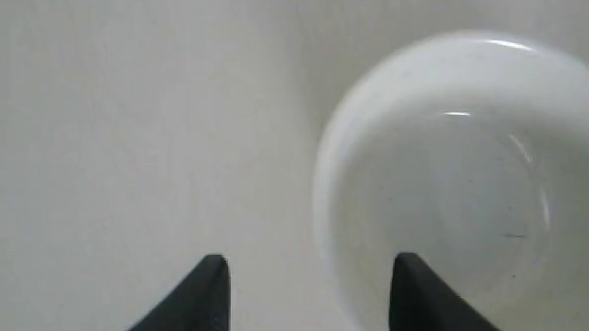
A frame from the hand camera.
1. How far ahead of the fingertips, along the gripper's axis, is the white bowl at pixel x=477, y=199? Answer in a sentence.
In the gripper's forward direction, the gap from the tips to the white bowl at pixel x=477, y=199 measures 3.5in.
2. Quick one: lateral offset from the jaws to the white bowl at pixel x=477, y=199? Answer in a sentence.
Measured left/right from the fingertips, the white bowl at pixel x=477, y=199 sits 2.8in right.
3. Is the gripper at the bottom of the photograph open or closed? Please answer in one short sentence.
The gripper is open.
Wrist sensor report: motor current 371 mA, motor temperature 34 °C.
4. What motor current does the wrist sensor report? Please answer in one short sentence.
The reported motor current is 371 mA.
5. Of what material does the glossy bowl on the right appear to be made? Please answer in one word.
Ceramic
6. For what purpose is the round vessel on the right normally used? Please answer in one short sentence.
It is normally used for holding or serving food.
